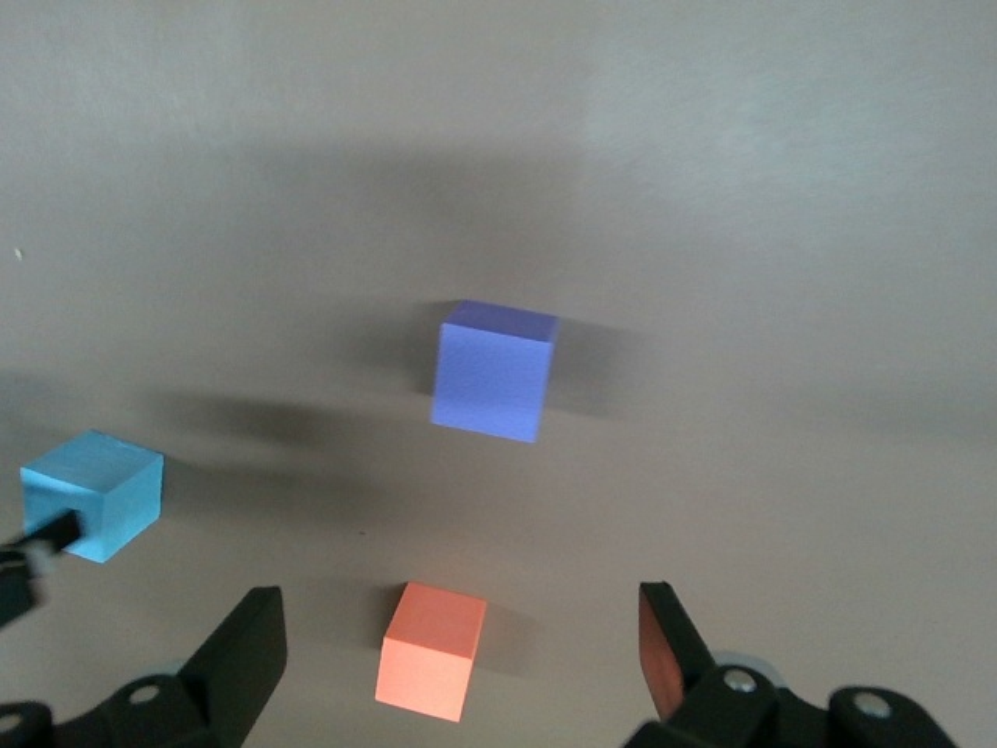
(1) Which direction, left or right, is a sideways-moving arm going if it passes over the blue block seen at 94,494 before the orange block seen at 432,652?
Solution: Right.
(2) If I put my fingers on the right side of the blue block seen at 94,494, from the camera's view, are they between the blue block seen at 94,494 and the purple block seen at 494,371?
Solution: Yes.
